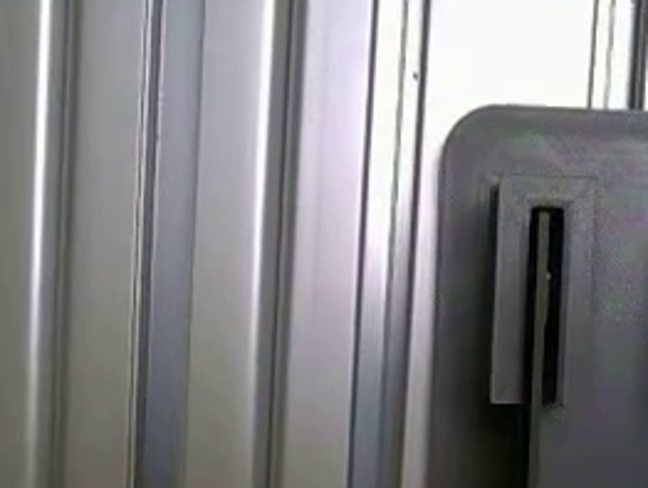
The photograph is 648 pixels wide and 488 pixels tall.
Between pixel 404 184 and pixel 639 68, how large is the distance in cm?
4.8

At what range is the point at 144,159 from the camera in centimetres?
18.6

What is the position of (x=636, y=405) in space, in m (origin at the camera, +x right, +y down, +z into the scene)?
(0.055, 0.028, 0.164)

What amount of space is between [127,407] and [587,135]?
97 millimetres

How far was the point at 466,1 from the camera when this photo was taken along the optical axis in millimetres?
181

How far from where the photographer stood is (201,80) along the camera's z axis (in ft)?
0.614

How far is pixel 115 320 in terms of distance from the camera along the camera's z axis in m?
0.185

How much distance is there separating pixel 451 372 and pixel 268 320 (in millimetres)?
36

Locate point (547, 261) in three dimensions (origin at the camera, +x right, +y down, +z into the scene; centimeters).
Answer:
(3.4, 0.3, 14.7)

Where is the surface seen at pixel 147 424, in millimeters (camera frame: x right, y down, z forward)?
(-32, 34, 184)

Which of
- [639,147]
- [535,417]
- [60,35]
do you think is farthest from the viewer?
[60,35]

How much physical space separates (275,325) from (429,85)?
2.04 inches

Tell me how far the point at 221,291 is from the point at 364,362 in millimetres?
29

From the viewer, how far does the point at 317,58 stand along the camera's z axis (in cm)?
18.4

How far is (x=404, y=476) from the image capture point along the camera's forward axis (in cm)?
17.4

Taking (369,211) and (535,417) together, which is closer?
(535,417)

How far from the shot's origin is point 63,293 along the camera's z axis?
0.613 feet

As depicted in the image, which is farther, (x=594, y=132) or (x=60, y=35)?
(x=60, y=35)

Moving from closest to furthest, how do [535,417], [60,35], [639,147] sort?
[535,417] → [639,147] → [60,35]

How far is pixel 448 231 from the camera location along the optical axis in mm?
172

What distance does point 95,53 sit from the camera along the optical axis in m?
0.189

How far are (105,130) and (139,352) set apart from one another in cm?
4.1
